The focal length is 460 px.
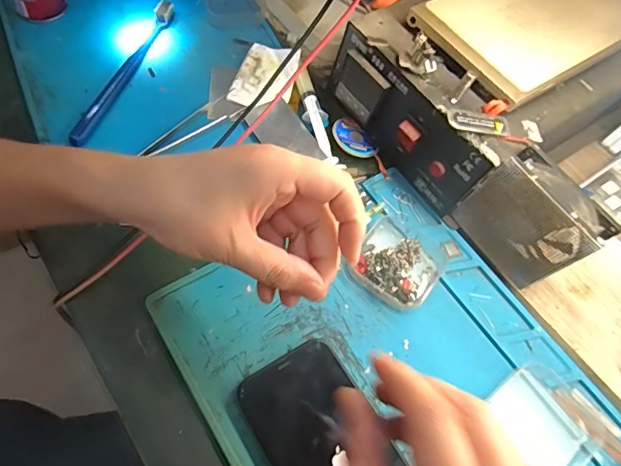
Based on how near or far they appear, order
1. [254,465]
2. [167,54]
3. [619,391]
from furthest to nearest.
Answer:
1. [167,54]
2. [619,391]
3. [254,465]

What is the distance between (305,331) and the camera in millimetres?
337

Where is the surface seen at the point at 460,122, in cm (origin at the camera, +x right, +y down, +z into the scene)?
(10.3, -7.8, 34.1)

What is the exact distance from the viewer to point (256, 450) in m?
0.292

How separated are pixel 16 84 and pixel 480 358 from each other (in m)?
0.456

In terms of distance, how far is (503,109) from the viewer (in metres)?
0.350

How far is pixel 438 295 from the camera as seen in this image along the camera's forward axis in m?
0.372

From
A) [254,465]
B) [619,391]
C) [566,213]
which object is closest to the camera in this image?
[254,465]

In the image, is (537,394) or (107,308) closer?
(107,308)

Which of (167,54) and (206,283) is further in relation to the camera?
(167,54)

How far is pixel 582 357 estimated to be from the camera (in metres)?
0.381

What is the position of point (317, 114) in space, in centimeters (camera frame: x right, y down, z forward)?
(0.4, -10.8, 42.3)

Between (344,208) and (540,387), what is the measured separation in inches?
8.38

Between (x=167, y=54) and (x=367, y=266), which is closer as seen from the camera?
(x=367, y=266)

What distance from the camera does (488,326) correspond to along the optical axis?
37.1 centimetres

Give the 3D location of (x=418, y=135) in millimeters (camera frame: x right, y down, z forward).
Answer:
(81, -77, 374)

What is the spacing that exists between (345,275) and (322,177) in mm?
136

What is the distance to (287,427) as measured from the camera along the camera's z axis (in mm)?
298

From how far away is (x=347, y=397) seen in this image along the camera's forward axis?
0.221m

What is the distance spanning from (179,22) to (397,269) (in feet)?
1.070

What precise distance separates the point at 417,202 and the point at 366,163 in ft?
0.183

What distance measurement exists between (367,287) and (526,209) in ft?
0.404

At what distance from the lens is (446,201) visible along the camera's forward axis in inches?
15.51
